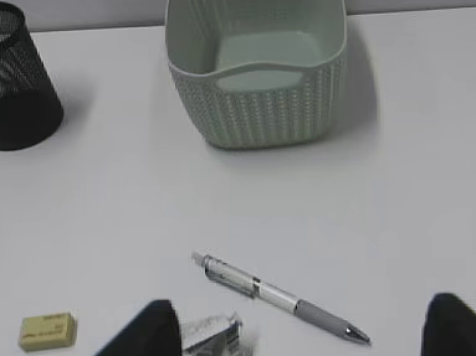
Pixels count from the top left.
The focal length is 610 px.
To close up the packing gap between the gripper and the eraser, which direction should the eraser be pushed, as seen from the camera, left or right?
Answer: Right
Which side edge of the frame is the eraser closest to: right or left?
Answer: Left
